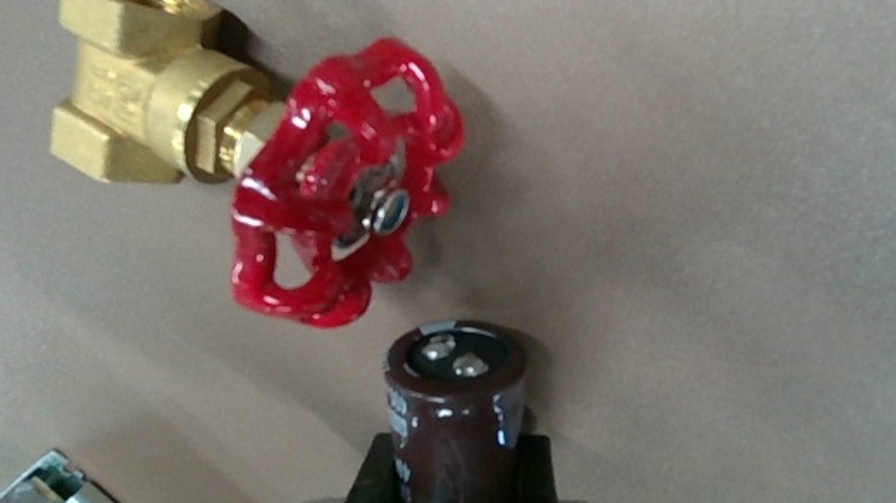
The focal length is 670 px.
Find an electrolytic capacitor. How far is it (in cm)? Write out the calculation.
Pixel: (457, 453)
Endpoints: (398, 472), (516, 469)
Size in the image = √((516 - 398)² + (472 - 469)²) = 118 px
Physical size ≈ 2.4 cm
Depth = focal length × physical size / size in the image = 670 × 2.4 / 118 = 13.6 cm
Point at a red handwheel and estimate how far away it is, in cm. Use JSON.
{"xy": [343, 204], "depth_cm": 9.8}
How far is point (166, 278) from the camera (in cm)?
15.8
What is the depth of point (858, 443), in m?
0.15
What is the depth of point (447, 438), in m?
0.13
